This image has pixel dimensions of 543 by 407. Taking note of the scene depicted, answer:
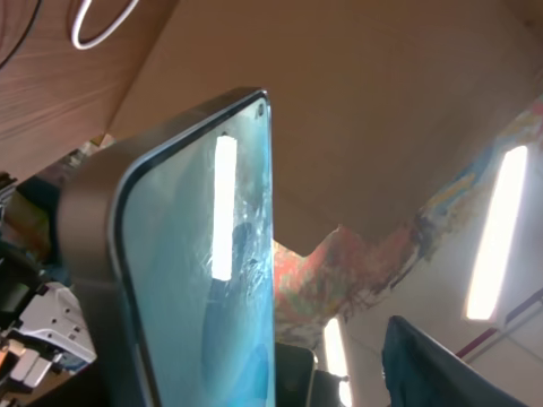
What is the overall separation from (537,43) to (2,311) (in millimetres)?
1085

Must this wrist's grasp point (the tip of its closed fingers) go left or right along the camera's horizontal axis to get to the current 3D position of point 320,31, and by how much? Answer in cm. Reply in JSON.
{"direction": "right", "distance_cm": 10.7}

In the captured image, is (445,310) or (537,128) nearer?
(537,128)

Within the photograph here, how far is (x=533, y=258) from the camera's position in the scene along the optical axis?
2.427m

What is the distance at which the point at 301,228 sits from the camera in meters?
1.032

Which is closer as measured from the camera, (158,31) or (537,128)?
(158,31)

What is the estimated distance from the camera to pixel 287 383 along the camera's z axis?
22.1 centimetres

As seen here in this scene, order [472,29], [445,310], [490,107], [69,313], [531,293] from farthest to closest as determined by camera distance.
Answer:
[445,310]
[531,293]
[490,107]
[472,29]
[69,313]

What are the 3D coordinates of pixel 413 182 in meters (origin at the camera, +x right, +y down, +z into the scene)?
(0.368, -0.054, 0.940)

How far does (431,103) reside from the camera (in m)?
0.852

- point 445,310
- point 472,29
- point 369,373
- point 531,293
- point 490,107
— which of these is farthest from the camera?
point 369,373

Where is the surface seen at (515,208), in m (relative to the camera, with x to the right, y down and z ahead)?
(1.546, 0.032, 2.273)

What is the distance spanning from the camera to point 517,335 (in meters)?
2.421

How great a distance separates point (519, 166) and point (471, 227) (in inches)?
23.01

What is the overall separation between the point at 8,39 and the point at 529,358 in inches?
119.20

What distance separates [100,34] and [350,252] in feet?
8.422

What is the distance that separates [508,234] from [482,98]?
1864 millimetres

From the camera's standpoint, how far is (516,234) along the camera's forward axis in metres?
2.398

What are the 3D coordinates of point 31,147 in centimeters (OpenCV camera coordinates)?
(-38.9, -9.1, 59.8)

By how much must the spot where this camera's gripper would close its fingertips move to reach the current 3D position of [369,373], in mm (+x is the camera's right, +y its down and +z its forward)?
(876, 1492, 3151)

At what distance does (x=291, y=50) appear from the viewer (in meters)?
0.826

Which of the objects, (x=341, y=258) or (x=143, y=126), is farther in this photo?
(x=341, y=258)

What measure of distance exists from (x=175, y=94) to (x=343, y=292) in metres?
2.520

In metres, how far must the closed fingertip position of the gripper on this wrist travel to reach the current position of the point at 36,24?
0.473

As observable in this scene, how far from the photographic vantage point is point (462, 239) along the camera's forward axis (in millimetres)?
2684

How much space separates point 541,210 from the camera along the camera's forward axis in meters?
2.366

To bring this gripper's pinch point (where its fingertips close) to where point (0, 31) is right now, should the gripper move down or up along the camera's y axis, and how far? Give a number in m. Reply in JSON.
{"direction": "up", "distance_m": 0.205}
